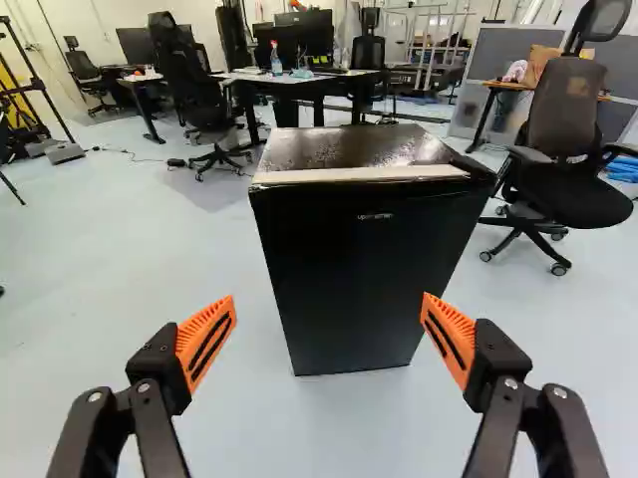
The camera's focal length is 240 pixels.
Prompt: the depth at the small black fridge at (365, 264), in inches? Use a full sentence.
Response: The camera sees the small black fridge at (365, 264) at a depth of 21.8 in.

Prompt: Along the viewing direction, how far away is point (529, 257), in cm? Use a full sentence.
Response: From the viewpoint of this photo, point (529, 257) is 142.7 cm away.

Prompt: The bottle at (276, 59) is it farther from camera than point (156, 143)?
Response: no

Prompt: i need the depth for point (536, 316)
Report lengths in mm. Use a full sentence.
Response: Along the camera's viewing axis, point (536, 316) is 1120 mm out.

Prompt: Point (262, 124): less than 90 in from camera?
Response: no

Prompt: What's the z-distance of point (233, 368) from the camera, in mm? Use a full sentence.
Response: Looking through the camera, point (233, 368) is about 943 mm away.

